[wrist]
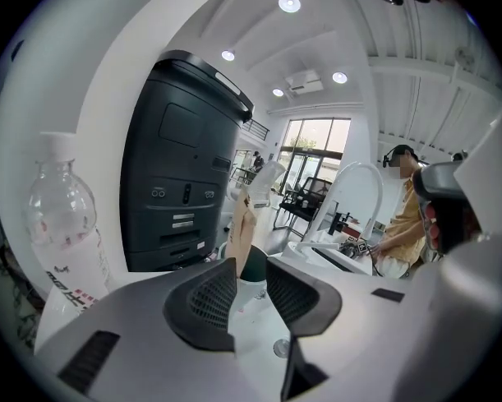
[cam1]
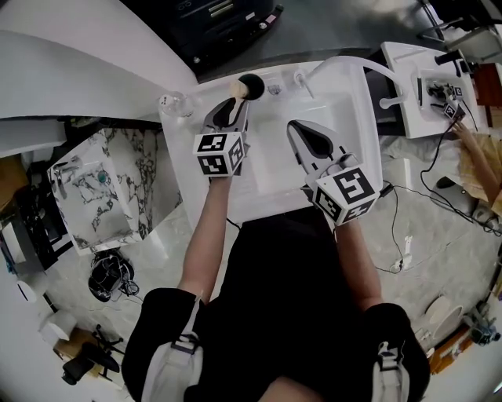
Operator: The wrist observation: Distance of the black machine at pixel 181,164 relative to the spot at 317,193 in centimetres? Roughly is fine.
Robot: I'd say 182 centimetres.
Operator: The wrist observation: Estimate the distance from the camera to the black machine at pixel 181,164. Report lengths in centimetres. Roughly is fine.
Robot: Approximately 40 centimetres.
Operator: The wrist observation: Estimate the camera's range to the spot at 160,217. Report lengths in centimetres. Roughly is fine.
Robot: About 41 centimetres.
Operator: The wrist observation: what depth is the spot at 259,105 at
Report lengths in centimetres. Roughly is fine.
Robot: Estimated at 521 centimetres.
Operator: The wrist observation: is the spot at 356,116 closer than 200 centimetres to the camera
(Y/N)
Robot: N.
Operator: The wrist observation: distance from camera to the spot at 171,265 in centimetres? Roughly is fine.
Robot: It's roughly 50 centimetres from the lens.
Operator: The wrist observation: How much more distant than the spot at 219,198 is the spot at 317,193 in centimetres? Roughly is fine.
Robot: Roughly 109 centimetres.
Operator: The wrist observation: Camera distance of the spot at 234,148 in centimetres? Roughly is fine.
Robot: 59 centimetres from the camera.
